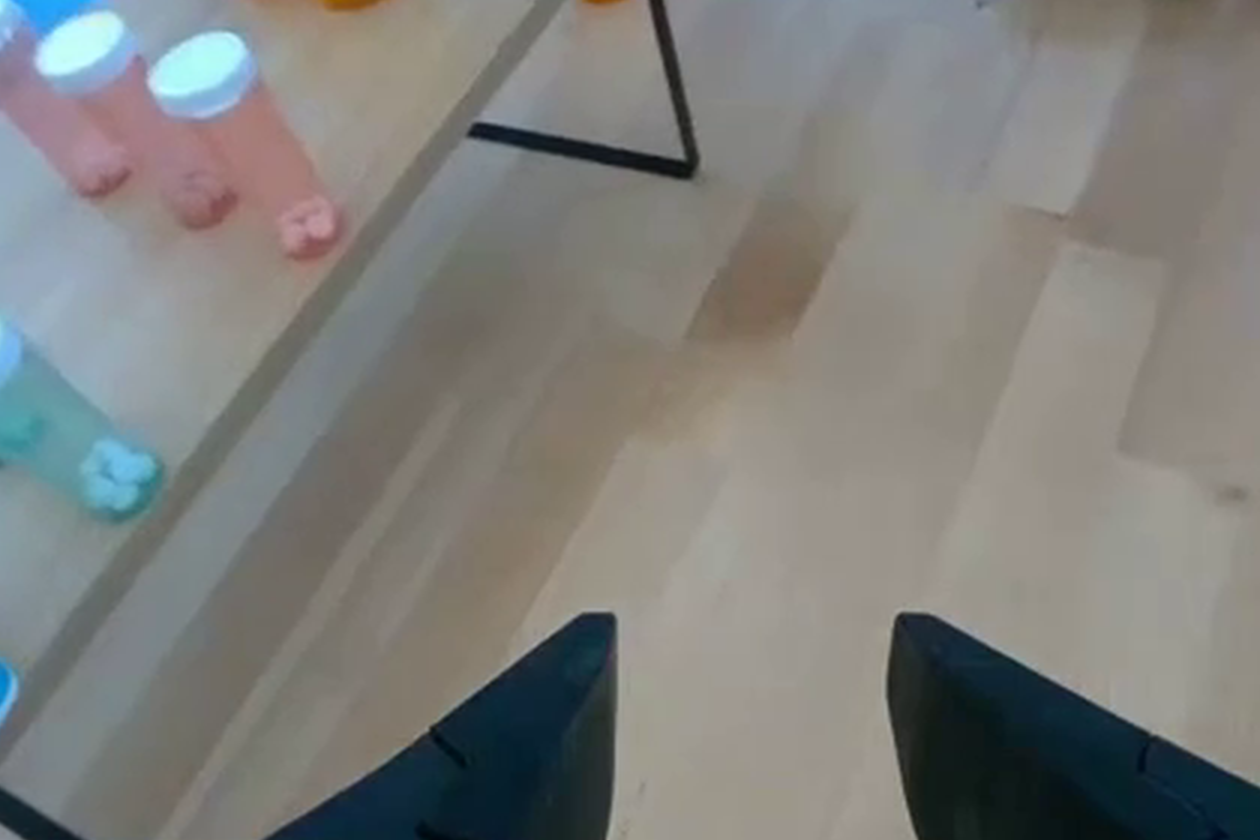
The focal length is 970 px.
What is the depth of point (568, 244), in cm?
48.5
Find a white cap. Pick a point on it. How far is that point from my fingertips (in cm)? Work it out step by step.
Where the fingertips would meet: at (753, 673), depth ≈ 11.0 cm
White cap: at (205, 76), depth ≈ 24.7 cm
Ahead = object depth − fingertip depth = 24.7 − 11.0 = 13.7 cm
Right of the fingertips ≈ -12.8 cm
Down from the fingertips ≈ -12.9 cm
Total distance = √(ahead² + right² + down²) = √(13.7² + (-12.8)² + (-12.9)²) = 22.8 cm
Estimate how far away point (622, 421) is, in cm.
42.7
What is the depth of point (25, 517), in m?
0.269
